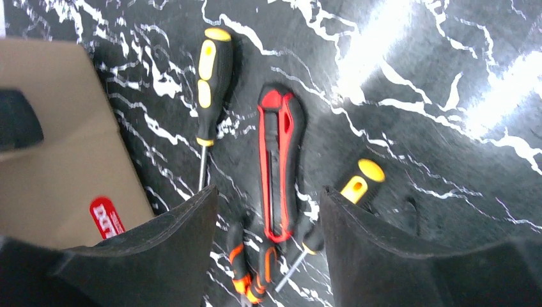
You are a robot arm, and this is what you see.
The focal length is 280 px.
Q1. Between the surface at (154, 174) and the surface at (50, 202), which is nearer the lens?
A1. the surface at (50, 202)

Q2. Is the surface at (23, 78) less than 51 centimetres from the camera?
A2. yes

Q3. Which is nearest the camera out of the surface at (306, 17) and the surface at (202, 277)?
A3. the surface at (202, 277)

Q4. How far does the camera sit from the surface at (16, 226)? In centimetres, please.
A4. approximately 22.7 centimetres

Q5. How far back from the lens is the surface at (299, 165)? In centimetres, please.
A5. approximately 24.8 centimetres

